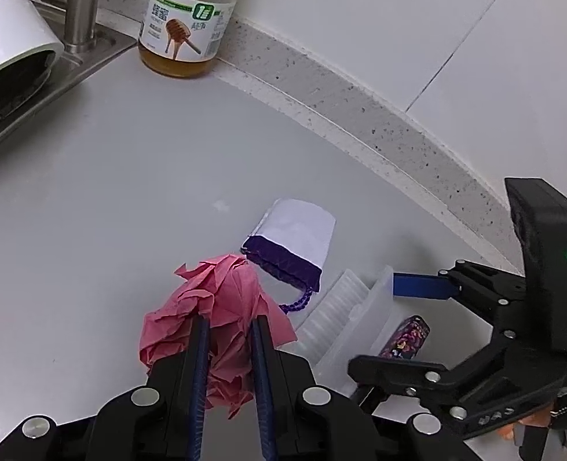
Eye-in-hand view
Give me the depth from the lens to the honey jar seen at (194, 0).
About 26.5 centimetres.
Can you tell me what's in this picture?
Black gripper parts reach over a grey counter holding a crumpled pink wad, a small white pouch with a purple edge, a whitish plastic item and a jar with a honey dipper on its label.
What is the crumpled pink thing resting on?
The grey counter.
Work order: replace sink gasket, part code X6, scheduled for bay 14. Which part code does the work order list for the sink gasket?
The part code listed is X6.
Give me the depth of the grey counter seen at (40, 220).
About 20.4 centimetres.
